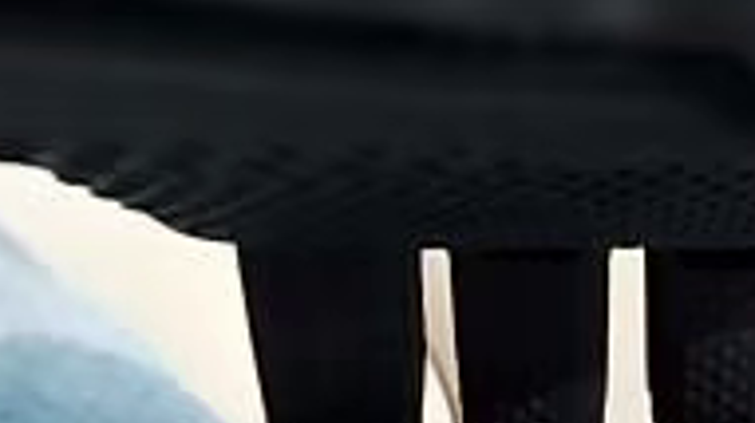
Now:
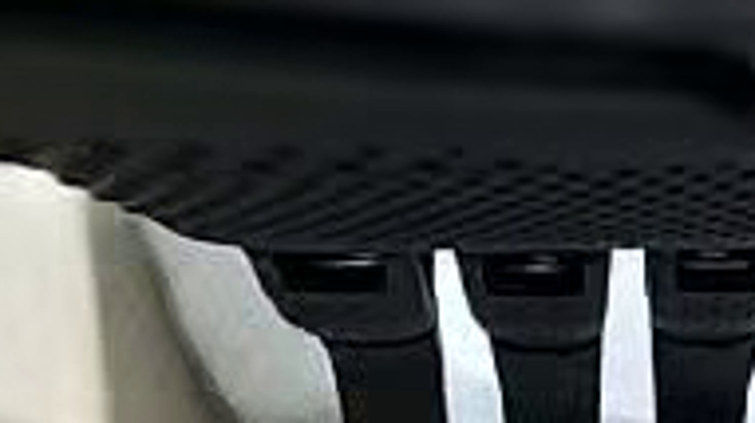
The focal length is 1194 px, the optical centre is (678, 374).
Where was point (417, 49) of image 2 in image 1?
on the gripper
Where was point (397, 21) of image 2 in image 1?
on the gripper
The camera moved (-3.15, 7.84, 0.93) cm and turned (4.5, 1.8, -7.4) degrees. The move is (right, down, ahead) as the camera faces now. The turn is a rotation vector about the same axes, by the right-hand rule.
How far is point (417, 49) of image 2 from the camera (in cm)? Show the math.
In image 1: it moves with the camera, so can't triangulate
Estimated depth ≈ 6.3 cm
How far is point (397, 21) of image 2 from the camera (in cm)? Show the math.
In image 1: it moves with the camera, so can't triangulate
Estimated depth ≈ 6.0 cm
